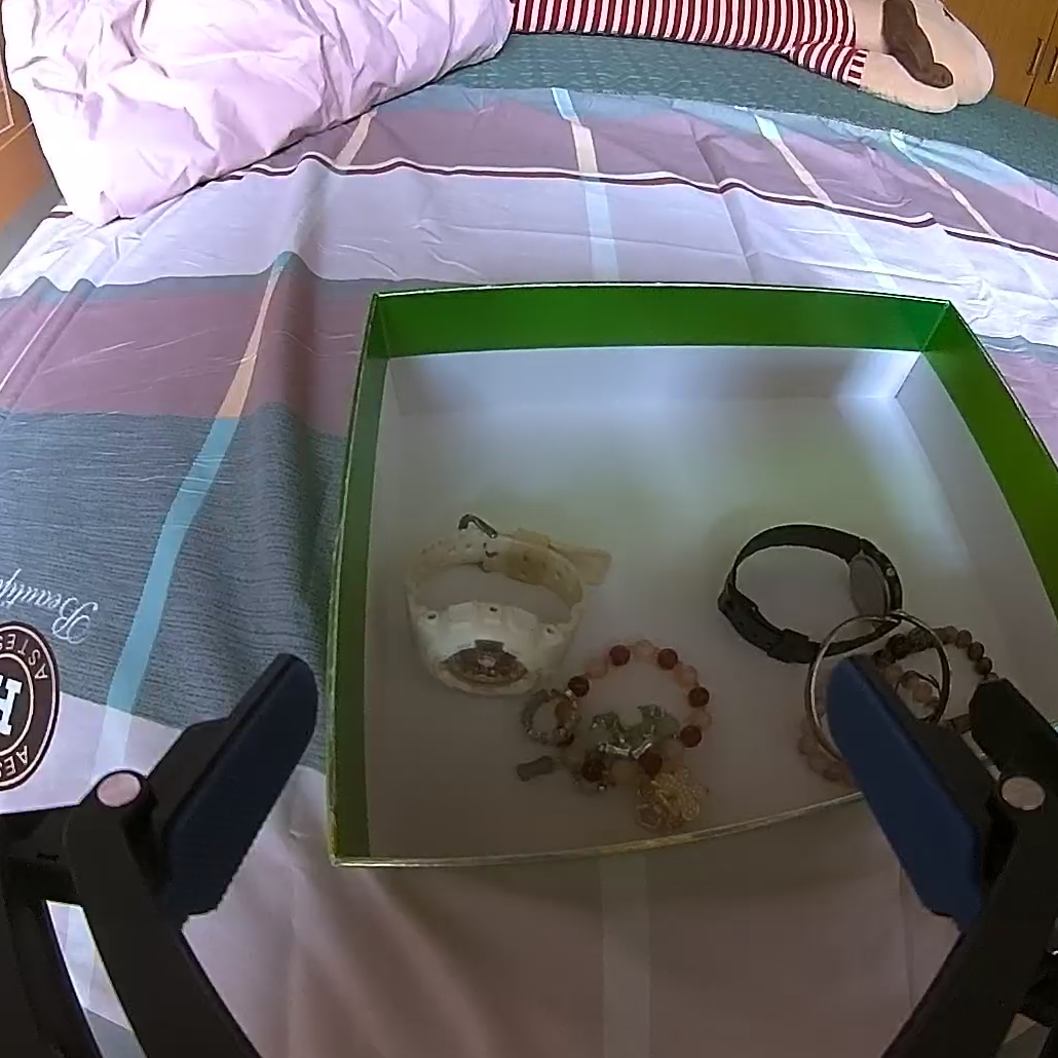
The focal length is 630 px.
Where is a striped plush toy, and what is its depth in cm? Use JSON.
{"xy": [863, 24], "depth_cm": 68.1}
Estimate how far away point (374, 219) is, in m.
0.40
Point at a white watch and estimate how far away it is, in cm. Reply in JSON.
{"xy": [475, 645], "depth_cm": 19.0}
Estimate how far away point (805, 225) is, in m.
0.43
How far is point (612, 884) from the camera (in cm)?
17.8
